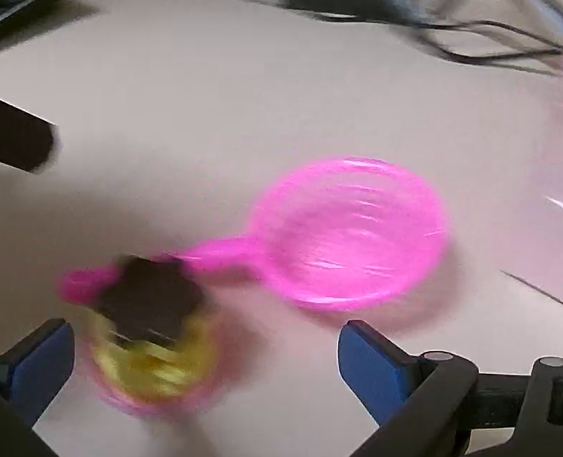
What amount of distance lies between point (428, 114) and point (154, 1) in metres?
0.26

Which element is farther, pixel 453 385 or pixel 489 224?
pixel 489 224

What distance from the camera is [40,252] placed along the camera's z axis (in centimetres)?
22.6

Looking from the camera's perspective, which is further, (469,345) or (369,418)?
(469,345)

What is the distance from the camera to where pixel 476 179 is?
0.30m

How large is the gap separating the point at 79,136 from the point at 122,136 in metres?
0.03

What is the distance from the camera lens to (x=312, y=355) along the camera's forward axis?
0.691 feet

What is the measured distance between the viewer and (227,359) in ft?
0.67

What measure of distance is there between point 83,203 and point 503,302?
0.21m

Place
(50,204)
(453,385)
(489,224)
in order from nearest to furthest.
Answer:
(453,385) < (50,204) < (489,224)

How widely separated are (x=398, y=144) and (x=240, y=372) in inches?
7.03

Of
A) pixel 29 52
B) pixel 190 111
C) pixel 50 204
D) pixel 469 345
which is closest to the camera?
pixel 469 345

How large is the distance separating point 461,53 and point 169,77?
248 millimetres

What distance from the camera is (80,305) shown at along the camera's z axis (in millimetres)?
210

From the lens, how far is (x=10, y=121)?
0.460 ft

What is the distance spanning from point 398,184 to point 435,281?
0.05 m

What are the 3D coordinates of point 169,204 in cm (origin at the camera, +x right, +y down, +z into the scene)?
(-5.5, -1.2, 25.9)

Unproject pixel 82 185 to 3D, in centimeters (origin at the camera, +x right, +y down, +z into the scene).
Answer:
(-10.2, -2.2, 26.0)

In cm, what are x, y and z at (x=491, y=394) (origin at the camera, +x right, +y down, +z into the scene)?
(3.9, 3.0, 8.7)

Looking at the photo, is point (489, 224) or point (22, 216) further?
point (489, 224)

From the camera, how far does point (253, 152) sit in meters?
0.29

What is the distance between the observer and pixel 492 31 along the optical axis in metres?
0.45

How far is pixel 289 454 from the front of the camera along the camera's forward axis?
0.592 ft
